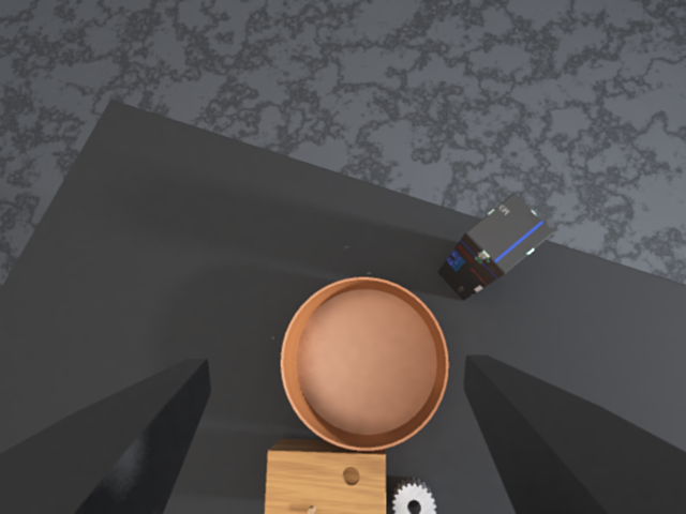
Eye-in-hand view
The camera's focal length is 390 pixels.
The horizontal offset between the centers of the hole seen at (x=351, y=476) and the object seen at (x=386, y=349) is 3 inches.
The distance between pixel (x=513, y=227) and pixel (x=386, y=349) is 6 inches.
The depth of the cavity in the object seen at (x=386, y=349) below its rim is 2 inches.
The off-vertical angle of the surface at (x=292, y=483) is 90°.
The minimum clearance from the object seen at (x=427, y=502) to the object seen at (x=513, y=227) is 6 inches.
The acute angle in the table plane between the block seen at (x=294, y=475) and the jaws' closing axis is 1°.
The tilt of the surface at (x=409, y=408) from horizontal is 1°.
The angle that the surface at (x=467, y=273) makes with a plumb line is 0°.
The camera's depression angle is 75°.
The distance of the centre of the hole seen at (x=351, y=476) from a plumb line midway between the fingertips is 3 inches.
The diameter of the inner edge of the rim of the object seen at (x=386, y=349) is 5 inches.
